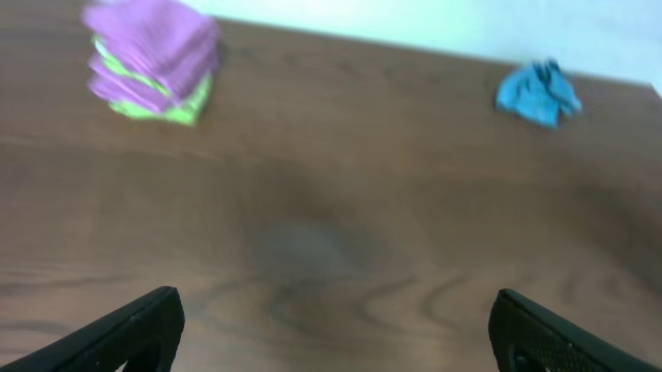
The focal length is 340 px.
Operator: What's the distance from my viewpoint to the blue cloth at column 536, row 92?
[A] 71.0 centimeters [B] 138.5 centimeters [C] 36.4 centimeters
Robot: [A]
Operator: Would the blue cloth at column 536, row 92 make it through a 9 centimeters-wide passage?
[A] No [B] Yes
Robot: [A]
